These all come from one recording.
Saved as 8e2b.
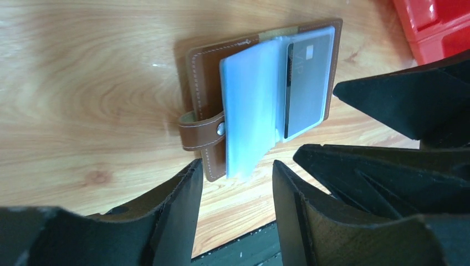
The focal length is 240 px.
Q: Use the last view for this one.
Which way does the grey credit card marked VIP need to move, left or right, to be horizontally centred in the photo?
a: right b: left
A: b
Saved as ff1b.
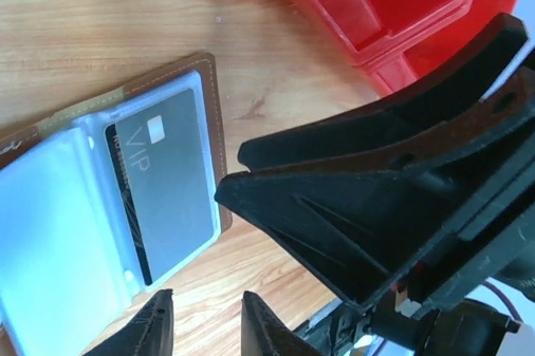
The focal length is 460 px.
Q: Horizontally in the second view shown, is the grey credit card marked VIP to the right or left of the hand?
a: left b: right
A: a
